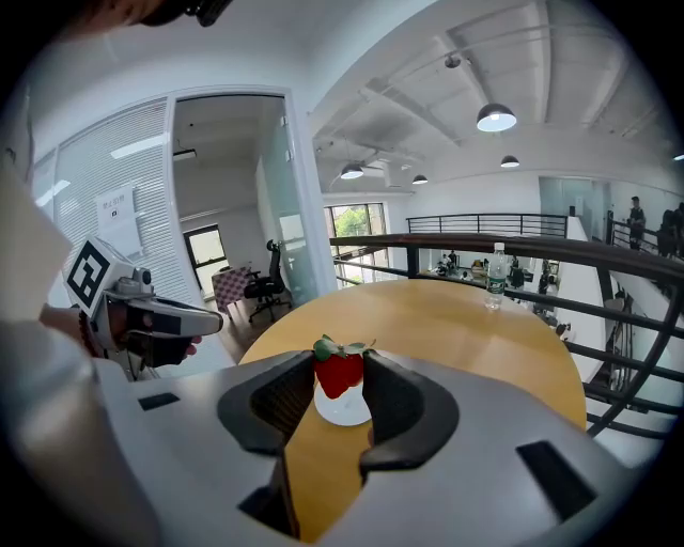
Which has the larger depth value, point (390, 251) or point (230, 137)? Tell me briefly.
Farther: point (390, 251)
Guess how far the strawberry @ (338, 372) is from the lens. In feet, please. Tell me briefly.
Approximately 0.3 feet.
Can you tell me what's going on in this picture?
A gripper holds a red fruit with green leaves above a round wooden table by a black railing, with another handheld device on the left and an open indoor space beyond.
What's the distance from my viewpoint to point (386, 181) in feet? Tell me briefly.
I'd estimate 13.0 feet.
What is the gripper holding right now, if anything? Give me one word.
Strawberry
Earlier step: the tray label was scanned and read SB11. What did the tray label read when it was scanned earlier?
It read SB11.
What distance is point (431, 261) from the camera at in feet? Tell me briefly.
Its depth is about 19.9 feet.
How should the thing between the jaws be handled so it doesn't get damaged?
Grip the strawberry gently so it doesn't get squashed.
